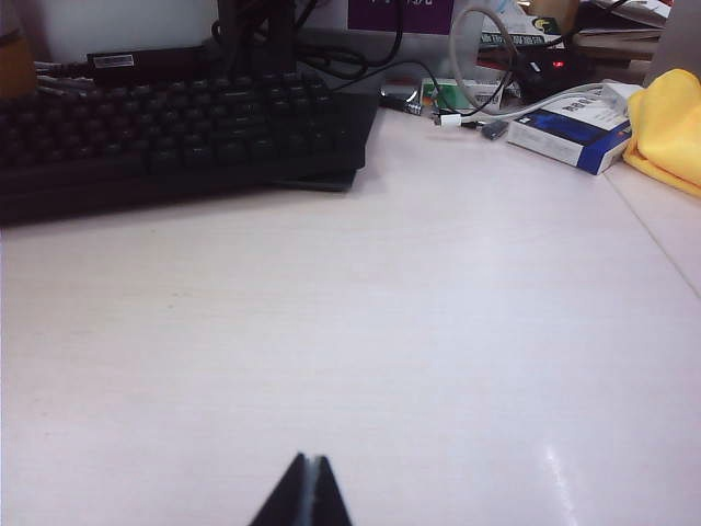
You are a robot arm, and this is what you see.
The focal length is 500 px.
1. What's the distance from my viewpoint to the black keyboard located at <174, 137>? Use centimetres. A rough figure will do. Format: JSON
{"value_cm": 39}
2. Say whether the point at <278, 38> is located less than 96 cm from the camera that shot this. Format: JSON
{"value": true}
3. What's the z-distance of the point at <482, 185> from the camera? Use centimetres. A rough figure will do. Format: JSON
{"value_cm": 44}
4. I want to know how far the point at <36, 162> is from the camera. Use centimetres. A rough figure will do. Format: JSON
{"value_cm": 35}
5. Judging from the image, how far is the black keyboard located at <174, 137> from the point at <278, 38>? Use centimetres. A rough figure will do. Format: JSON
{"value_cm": 18}
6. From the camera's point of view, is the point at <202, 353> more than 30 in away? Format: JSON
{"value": false}
